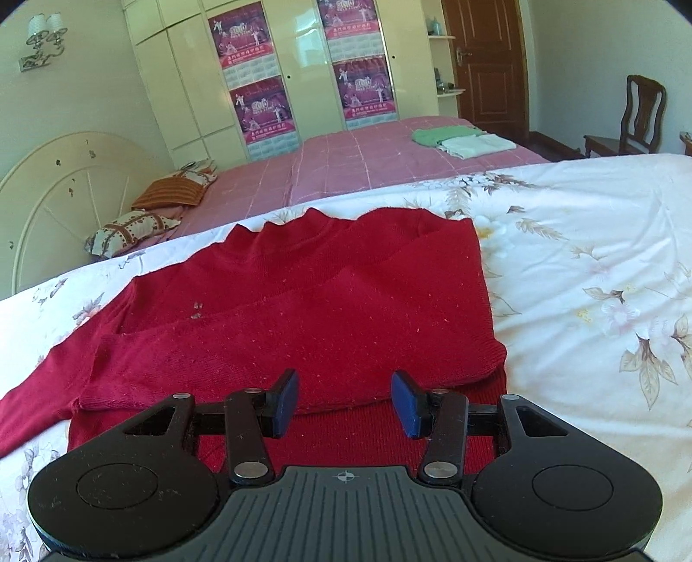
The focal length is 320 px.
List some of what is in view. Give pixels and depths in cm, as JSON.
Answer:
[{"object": "pink checked cover", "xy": [355, 159], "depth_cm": 120.8}, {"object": "floral bedsheet", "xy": [583, 241], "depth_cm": 23.8}]

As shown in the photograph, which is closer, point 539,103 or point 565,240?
point 565,240

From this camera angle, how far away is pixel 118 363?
233 mm

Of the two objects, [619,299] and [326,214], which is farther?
[326,214]

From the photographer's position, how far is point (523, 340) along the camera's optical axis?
0.610ft

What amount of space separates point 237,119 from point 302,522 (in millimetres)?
2402

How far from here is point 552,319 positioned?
0.19m

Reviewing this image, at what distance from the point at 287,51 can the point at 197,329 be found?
219.2cm

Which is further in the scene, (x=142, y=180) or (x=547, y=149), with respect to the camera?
(x=547, y=149)

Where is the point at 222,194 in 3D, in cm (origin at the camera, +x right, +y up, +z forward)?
(-60.9, 51.2, 143.1)

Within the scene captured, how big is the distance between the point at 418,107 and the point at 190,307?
2.31 metres

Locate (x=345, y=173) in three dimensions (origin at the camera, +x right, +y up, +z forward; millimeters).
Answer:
(-6, 454, 1104)

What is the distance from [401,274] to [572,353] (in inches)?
5.50

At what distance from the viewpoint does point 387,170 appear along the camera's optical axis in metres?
1.05

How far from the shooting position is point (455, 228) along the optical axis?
0.27 m

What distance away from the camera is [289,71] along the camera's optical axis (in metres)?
1.75

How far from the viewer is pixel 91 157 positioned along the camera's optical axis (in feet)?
3.52

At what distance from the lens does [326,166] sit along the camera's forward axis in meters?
1.22
